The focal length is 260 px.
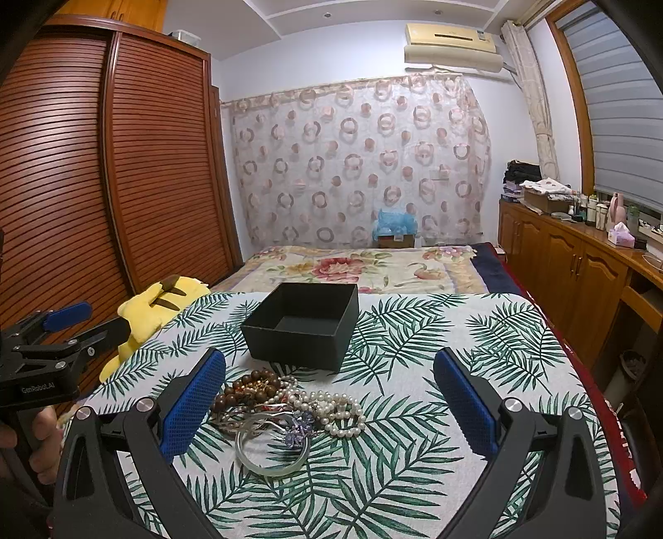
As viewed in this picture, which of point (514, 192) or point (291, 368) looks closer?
point (291, 368)

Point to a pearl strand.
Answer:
[336,414]

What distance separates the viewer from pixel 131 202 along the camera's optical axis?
2.444ft

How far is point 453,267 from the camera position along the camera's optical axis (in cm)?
121.1

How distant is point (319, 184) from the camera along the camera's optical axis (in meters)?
2.137

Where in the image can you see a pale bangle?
[272,452]

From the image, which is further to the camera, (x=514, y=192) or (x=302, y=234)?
(x=302, y=234)

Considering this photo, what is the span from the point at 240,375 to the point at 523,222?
79.81 inches

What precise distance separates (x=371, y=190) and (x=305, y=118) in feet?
2.898

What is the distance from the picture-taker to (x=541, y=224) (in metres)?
1.228

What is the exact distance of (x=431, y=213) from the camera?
6.701 feet

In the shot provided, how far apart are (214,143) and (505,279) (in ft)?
5.610

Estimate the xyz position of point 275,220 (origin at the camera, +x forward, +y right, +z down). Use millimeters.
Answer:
(2339, -517, -562)

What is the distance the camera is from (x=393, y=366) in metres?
0.293

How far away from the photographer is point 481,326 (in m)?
0.325

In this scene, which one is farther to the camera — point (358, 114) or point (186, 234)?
point (358, 114)

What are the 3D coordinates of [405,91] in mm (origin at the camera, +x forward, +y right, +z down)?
(1656, 629, -1583)

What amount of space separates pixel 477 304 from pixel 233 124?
8.284 ft

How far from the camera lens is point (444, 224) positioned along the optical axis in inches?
80.18
